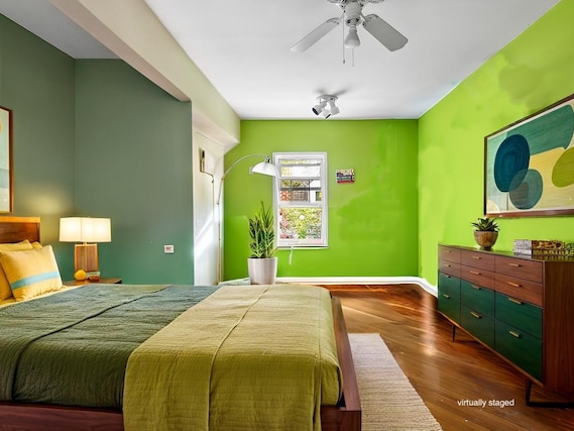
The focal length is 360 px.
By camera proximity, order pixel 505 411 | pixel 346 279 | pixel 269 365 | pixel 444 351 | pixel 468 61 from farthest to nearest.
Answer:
pixel 346 279 → pixel 468 61 → pixel 444 351 → pixel 505 411 → pixel 269 365

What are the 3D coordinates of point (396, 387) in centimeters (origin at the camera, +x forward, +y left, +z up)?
(240, -73, -115)

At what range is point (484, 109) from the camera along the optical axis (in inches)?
149

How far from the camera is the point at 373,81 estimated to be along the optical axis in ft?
14.1

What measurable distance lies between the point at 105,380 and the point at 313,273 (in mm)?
4652

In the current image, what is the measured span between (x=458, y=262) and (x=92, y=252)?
349 centimetres

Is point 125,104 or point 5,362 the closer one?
point 5,362

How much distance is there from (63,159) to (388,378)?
375cm

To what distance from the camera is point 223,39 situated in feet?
10.7

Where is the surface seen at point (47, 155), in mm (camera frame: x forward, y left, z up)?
(3531, 2391, 595)

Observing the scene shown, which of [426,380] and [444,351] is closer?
[426,380]

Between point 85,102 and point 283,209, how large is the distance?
322 centimetres

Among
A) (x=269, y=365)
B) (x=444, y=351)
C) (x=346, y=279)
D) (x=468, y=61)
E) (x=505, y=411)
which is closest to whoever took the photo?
(x=269, y=365)

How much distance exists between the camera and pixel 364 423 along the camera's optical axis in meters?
1.98

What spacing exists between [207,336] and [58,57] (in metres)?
3.64

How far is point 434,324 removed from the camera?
3790 millimetres

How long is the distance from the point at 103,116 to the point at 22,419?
10.9 ft

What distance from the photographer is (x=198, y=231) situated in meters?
4.40

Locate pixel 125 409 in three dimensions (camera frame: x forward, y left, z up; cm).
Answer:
(139, 63, -76)

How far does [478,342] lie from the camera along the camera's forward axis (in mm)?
3154

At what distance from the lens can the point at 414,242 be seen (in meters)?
5.92

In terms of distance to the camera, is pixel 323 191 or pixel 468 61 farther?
pixel 323 191

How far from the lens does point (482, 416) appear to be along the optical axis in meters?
2.09
